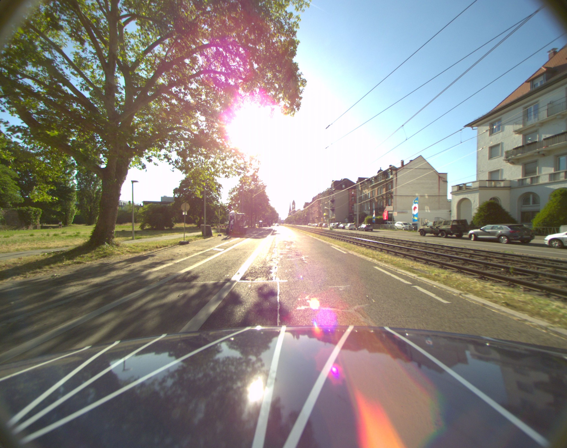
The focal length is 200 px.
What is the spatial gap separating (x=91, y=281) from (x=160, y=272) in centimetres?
174

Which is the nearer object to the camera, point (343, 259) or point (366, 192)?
point (343, 259)

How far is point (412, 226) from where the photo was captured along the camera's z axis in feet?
113

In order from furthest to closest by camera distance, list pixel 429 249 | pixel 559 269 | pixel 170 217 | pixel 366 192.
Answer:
1. pixel 366 192
2. pixel 170 217
3. pixel 429 249
4. pixel 559 269

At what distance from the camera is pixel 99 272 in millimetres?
6663

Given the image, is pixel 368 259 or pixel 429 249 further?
pixel 429 249

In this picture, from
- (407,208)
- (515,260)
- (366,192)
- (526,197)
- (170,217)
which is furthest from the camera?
(366,192)

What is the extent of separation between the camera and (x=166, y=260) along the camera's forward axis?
9.02 meters

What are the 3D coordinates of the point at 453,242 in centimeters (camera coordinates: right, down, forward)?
(1320, 131, 1560)

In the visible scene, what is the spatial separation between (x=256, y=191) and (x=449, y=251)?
149ft

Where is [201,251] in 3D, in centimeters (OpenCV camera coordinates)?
(-490, 151, 1174)

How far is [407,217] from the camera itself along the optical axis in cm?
4980

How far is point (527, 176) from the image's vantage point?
23.1 meters

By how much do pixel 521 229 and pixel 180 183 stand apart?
5864 centimetres

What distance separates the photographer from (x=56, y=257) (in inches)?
307

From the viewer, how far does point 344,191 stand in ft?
260

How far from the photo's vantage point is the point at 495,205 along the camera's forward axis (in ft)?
73.5

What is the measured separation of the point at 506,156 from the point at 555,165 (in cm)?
433

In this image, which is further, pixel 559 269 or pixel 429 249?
pixel 429 249

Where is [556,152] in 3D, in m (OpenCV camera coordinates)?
(28.23, -7.65, 20.68)

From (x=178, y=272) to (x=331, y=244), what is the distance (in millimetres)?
9378

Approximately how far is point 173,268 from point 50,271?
11.3ft

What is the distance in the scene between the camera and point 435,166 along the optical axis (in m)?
49.9
